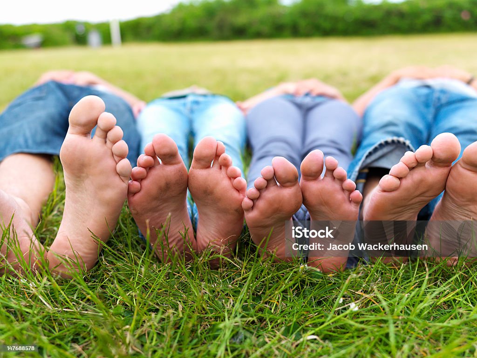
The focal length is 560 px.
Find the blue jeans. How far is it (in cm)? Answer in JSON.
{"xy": [195, 126], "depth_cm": 165.8}
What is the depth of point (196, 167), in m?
1.162
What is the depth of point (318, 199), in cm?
114.4
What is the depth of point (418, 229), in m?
1.225
